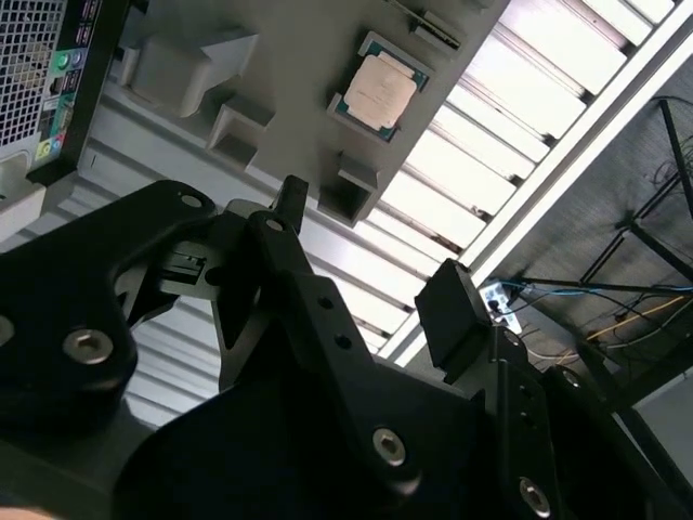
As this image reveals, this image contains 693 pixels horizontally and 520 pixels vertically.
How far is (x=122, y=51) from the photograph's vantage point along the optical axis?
312mm

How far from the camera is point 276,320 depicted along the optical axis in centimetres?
9.0

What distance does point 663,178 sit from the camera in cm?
119.2

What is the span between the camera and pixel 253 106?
0.322m

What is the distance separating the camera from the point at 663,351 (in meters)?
1.507

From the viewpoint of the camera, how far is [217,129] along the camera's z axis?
0.302m

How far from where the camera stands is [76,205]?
1.255ft

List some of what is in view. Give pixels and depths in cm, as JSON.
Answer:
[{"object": "cpu", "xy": [380, 89], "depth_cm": 30.7}]

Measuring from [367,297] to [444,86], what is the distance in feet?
0.671

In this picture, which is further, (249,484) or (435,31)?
(435,31)

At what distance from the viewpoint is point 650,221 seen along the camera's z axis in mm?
1264

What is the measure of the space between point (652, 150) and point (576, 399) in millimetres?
1352

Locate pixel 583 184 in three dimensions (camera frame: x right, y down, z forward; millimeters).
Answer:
(675, -207, 1205)

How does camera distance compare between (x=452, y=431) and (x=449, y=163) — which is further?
(x=449, y=163)

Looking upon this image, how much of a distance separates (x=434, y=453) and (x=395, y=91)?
282 mm

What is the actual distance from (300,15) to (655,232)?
138.7 centimetres

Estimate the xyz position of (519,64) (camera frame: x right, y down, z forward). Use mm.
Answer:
(130, -144, 317)
